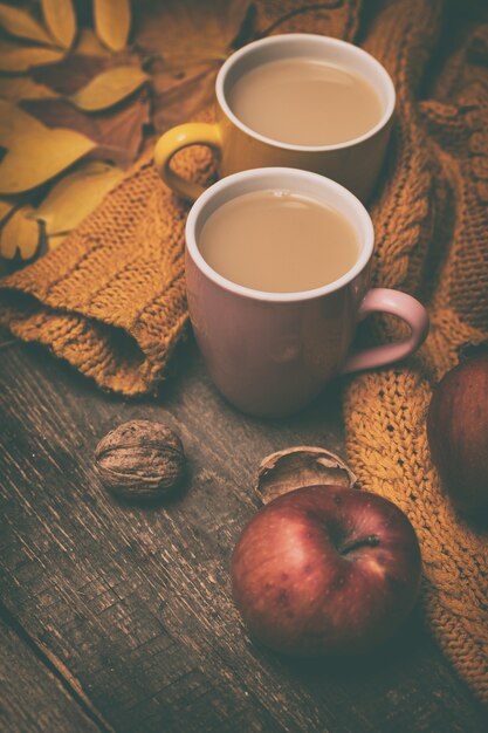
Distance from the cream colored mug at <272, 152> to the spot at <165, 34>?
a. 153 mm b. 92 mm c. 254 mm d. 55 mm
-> a.
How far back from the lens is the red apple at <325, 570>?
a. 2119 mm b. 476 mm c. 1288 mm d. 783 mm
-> b.
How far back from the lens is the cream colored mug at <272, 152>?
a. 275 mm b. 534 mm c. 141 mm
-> b.
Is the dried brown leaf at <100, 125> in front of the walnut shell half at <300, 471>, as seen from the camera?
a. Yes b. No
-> b.
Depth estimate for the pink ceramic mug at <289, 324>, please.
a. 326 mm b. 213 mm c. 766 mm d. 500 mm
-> d.
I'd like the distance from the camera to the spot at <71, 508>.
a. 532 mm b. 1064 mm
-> a.
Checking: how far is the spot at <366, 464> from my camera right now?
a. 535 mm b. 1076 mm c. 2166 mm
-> a.
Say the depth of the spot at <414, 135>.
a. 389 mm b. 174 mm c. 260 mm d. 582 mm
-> d.
